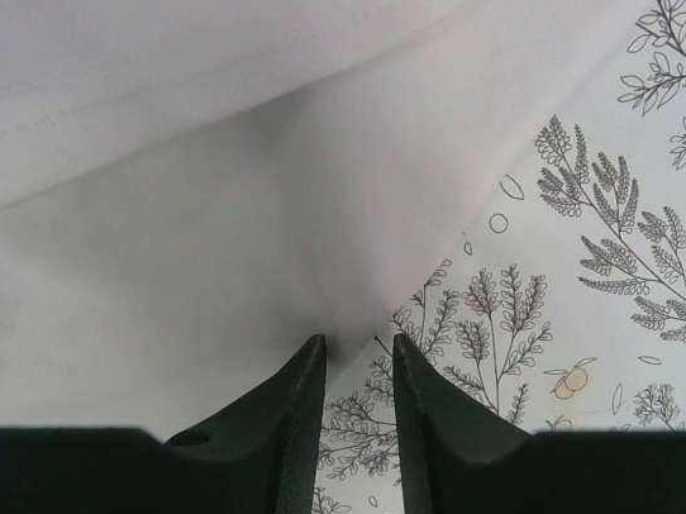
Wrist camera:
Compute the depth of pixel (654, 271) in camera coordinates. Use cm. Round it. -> 16
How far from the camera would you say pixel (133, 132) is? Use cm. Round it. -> 12
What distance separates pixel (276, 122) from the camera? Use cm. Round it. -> 13
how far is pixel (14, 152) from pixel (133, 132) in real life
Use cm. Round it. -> 3
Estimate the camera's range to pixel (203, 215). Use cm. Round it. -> 13
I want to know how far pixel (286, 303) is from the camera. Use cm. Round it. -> 14
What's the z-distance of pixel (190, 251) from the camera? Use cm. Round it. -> 13
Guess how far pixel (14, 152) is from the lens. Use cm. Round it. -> 12
